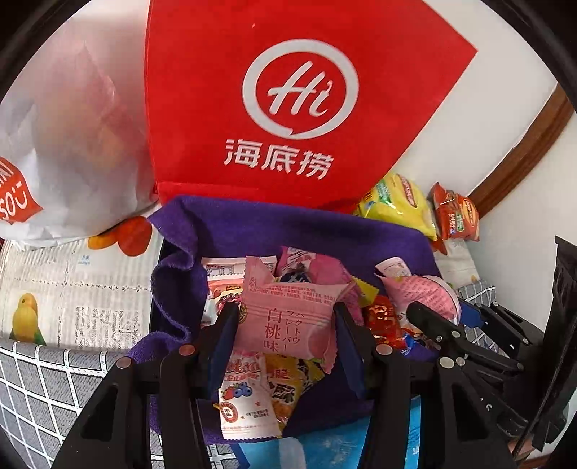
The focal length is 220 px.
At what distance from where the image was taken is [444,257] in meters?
0.341

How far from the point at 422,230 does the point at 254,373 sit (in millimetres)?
323

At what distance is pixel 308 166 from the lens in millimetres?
191

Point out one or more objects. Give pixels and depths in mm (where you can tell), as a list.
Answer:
- purple cloth-lined basket [289,224]: 234 mm
- red Haidilao paper bag [289,108]: 140 mm
- white Miniso bag [72,144]
- pink peach-flavour snack packet [292,321]: 98 mm

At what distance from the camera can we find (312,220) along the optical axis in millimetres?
239

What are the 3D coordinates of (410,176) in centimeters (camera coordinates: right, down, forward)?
(24.6, -14.5, 36.7)

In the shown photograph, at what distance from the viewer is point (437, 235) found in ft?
1.215

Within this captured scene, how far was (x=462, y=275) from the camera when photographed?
0.331 meters

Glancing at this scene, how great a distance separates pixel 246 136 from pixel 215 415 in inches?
8.49

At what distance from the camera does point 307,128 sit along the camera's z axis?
15.6 cm

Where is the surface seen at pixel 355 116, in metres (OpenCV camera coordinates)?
(0.056, -0.106, 0.147)

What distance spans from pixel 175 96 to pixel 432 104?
20.2 centimetres

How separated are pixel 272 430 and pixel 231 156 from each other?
198 mm

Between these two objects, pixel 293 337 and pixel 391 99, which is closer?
pixel 293 337

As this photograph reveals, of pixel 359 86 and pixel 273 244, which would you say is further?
pixel 273 244

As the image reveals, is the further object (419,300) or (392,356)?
(419,300)

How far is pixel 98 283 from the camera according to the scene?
15.9cm

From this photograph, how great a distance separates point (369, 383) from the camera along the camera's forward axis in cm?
6.2
